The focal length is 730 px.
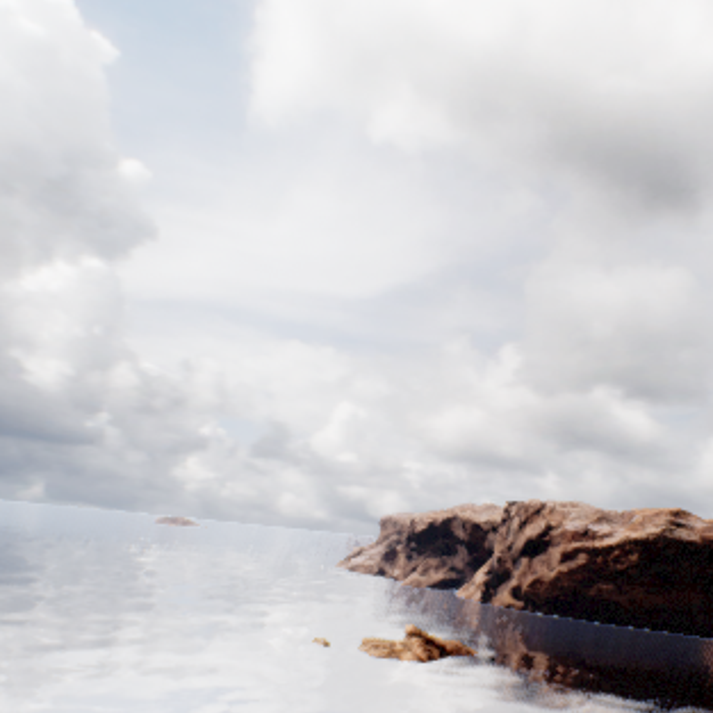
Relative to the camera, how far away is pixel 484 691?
44.3m

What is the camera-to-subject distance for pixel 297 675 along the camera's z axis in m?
45.7

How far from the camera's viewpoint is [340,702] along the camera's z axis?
39464mm

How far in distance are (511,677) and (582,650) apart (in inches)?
729

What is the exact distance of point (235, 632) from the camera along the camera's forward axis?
60229 mm

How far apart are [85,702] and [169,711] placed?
4201 mm

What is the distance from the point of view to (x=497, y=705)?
134ft

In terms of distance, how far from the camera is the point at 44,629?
55.4 metres

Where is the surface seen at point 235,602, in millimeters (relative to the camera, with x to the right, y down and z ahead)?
(-12549, 27309, 78828)

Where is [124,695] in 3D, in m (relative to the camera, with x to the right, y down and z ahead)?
(-11.88, 18.10, 38.34)

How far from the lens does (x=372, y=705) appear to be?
39418 mm

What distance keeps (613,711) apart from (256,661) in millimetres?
24136

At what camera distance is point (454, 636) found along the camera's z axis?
6642cm

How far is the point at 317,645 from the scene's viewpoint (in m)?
56.5

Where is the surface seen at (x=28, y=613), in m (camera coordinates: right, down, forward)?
(-26.09, 21.65, 61.88)
